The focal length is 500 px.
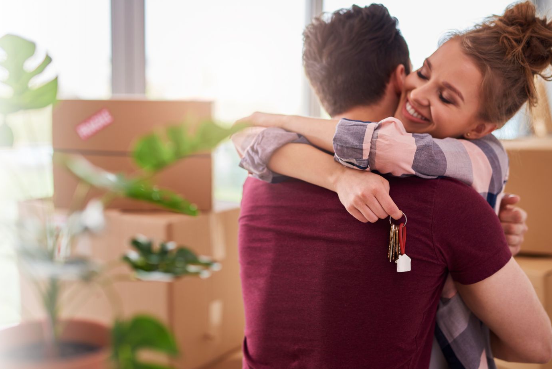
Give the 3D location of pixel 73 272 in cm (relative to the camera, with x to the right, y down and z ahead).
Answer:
(-14, 6, 34)

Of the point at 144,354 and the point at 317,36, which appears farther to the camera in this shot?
the point at 144,354

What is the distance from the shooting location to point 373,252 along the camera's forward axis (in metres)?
0.81

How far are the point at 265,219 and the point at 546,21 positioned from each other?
671 mm

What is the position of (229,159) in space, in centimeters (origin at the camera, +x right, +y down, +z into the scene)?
(-24, -13, 257)

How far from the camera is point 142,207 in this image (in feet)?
4.96

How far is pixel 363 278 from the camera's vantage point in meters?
0.81

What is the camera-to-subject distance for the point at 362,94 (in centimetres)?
101

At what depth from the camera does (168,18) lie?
2103 millimetres

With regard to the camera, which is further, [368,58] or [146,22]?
[146,22]

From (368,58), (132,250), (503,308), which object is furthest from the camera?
(132,250)

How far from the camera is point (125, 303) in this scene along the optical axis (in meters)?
1.42

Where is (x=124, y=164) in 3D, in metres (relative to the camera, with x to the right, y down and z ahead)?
(-0.45, -0.06, 1.49)

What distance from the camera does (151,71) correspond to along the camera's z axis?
209 centimetres

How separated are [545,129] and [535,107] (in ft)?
4.55

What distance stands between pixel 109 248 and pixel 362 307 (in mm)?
886

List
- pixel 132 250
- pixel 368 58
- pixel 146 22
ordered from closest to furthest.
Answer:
pixel 368 58 < pixel 132 250 < pixel 146 22

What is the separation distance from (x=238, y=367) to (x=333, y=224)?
3.19 feet

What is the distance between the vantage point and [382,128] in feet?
2.61

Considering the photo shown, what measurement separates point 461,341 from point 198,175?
887 millimetres

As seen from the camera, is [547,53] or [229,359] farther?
[229,359]

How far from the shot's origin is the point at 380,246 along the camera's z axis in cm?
80

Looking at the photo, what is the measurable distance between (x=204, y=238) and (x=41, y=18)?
1.06m
